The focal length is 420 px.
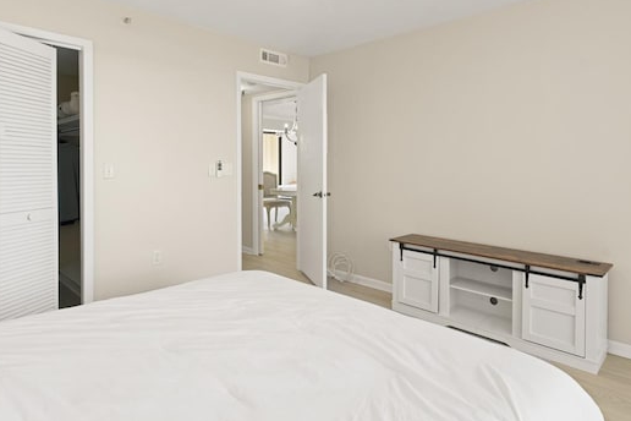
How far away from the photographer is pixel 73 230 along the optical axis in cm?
467

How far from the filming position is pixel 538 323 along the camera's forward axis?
8.87ft

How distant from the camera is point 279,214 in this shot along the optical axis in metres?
9.71

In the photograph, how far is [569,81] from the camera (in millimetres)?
2790

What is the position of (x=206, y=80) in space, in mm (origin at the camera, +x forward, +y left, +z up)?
(3709, 961, 1152)

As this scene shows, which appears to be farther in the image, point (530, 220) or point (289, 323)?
point (530, 220)

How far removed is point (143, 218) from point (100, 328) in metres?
1.95

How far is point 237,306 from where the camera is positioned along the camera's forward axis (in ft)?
5.98

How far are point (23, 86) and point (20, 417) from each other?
237 cm

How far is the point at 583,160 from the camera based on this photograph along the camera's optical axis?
276 centimetres

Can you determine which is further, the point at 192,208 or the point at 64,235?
the point at 64,235

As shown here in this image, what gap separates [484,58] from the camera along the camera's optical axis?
3.22 meters

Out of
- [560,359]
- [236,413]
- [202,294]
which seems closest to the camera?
[236,413]

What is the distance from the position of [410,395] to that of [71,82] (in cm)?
524

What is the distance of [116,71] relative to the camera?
3194mm

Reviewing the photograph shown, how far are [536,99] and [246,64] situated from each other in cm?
256

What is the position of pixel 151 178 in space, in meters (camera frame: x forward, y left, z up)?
(3.43, 1.32, 0.26)

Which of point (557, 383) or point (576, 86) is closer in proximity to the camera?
point (557, 383)

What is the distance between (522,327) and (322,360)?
79.8 inches

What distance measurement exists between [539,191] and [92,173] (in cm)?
327

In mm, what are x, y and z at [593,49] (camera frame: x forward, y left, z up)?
(2674, -1857, 1073)

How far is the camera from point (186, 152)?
3.63 metres

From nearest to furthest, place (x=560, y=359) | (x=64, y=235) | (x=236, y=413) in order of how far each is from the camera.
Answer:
1. (x=236, y=413)
2. (x=560, y=359)
3. (x=64, y=235)
